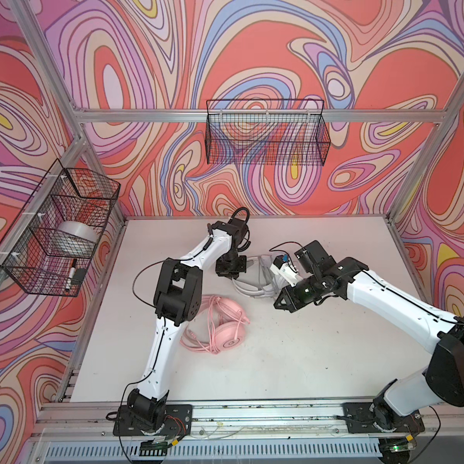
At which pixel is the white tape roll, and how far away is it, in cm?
(70, 238), 71.0 cm
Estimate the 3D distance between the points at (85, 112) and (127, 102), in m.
0.137
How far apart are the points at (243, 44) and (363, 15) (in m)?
0.332
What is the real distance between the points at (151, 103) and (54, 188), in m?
0.401
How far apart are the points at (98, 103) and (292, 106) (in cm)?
62.9
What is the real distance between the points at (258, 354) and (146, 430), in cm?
34.8
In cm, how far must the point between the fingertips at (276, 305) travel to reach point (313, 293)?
14.5
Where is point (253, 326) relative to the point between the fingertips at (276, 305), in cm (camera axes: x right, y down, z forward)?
-6.0, 9.3, 11.8
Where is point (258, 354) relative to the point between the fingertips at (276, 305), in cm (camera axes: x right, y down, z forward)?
-4.9, 16.0, 5.3
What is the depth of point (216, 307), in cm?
88.3
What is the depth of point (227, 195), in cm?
120.6
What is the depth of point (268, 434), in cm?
72.9
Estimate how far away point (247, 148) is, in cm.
105.1
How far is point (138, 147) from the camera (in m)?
1.034
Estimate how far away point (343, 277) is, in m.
0.577
